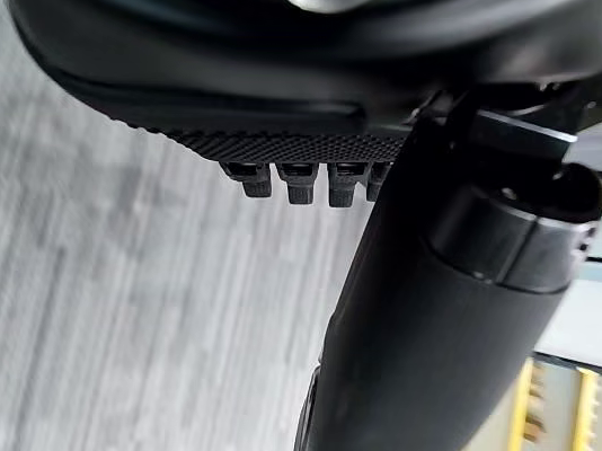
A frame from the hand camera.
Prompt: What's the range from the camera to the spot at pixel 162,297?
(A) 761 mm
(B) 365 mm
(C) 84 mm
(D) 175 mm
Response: A

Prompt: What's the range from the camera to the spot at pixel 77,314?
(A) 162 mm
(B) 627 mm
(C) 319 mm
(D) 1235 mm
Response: B

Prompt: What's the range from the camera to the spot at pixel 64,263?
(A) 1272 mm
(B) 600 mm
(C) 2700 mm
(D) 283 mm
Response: B

